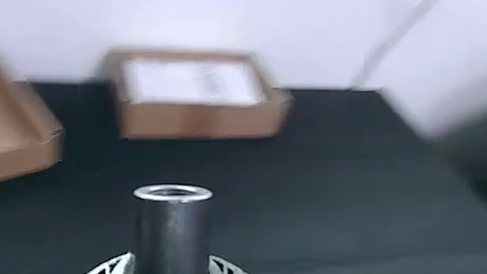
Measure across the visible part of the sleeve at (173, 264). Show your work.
True size ≈ 2.0 cm
Opposite edges: (135, 262), (208, 266)
Size in the image = sqrt((208 - 135)^2 + (266 - 262)^2) = 73 px
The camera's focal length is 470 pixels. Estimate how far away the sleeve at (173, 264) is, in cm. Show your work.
Depth = focal length * true size / size in the image = 470 * 2.0 / 73 = 12.9 cm
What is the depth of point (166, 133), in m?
0.53
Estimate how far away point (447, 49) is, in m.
0.71
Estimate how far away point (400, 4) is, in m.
0.63
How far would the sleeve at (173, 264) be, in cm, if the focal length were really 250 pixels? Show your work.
Depth = focal length * true size / size in the image = 250 * 2.0 / 73 = 6.8 cm
